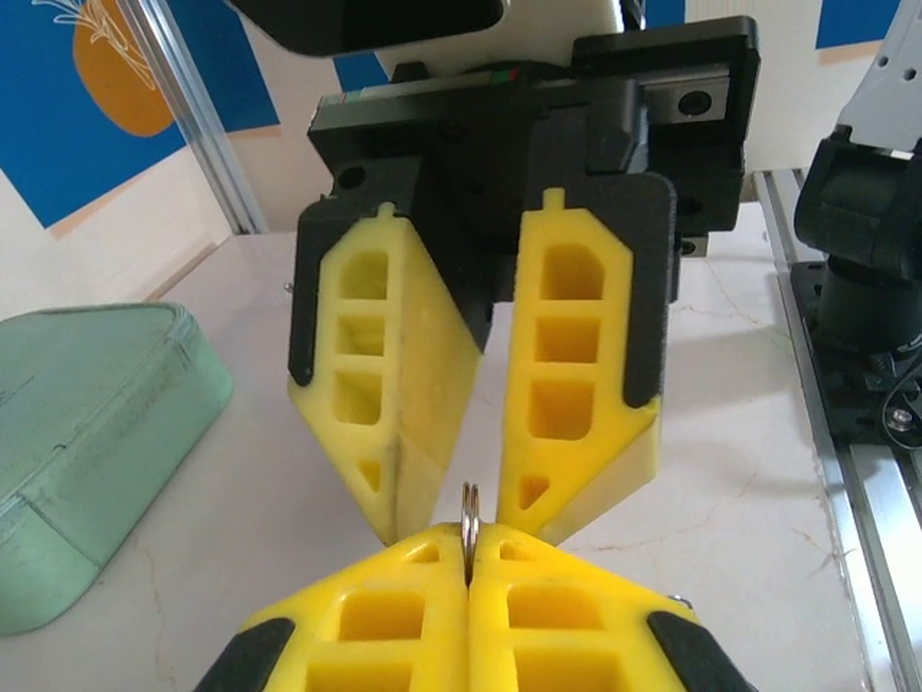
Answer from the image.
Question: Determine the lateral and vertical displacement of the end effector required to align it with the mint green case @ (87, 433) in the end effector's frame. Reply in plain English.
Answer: To center the mint green case @ (87, 433) on the tool axis, the gripper moves 0.258 m to the left and 0.147 m down.

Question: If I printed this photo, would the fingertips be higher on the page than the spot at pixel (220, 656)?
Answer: Yes.

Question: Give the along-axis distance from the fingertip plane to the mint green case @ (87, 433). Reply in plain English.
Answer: The approach-axis offset between the TCP and the mint green case @ (87, 433) is 0.247 m.

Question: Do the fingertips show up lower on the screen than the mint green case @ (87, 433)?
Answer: Yes.

